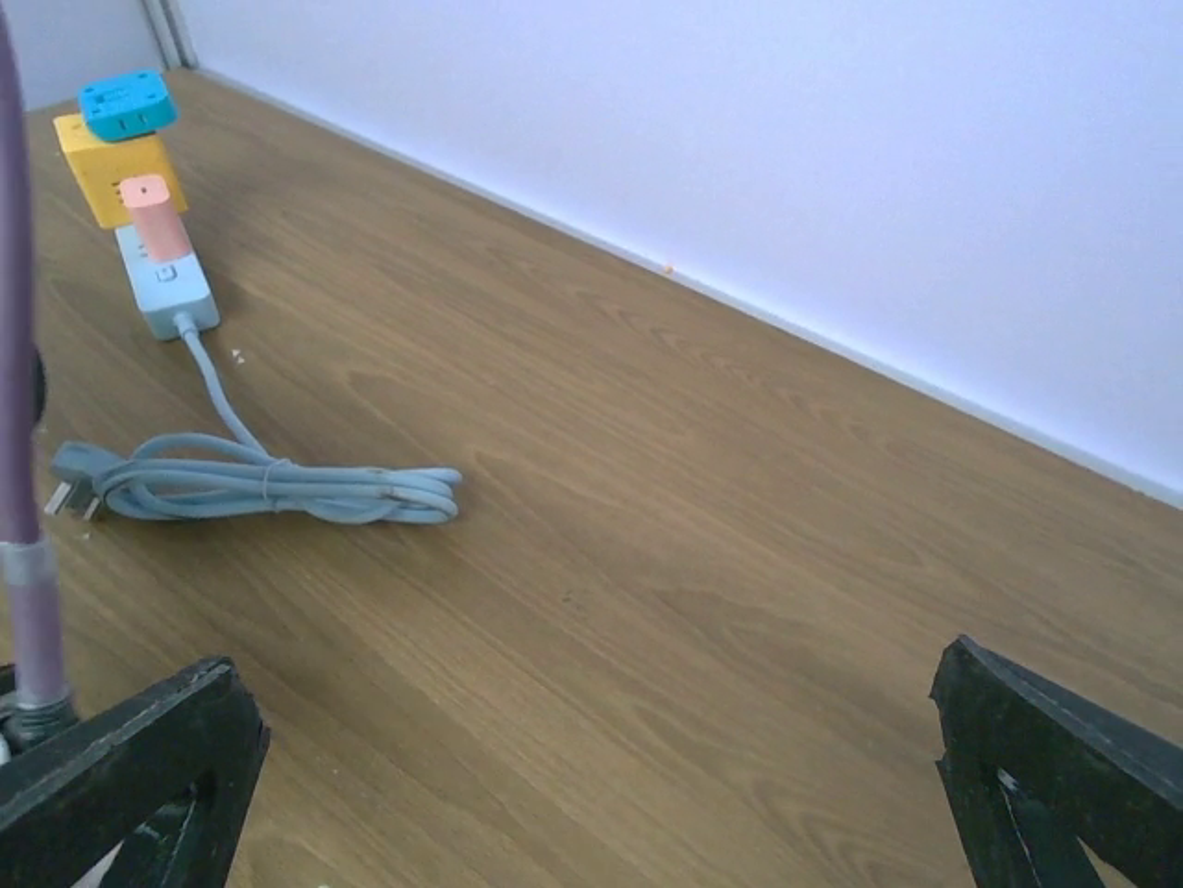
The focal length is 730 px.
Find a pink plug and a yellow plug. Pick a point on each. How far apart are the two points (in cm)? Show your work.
Pink plug: at (145, 195), depth ≈ 47.1 cm
Yellow plug: at (100, 165), depth ≈ 48.7 cm
Difference in the image plane ≈ 4.8 cm
Depth difference = 48.7 - 47.1 = 1.6 cm
Distance = √(difference in the image plane² + depth difference²) = √(4.8² + 1.6²) = 5.1 cm
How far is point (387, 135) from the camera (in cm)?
68.3
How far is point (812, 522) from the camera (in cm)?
40.5
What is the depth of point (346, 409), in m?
0.445
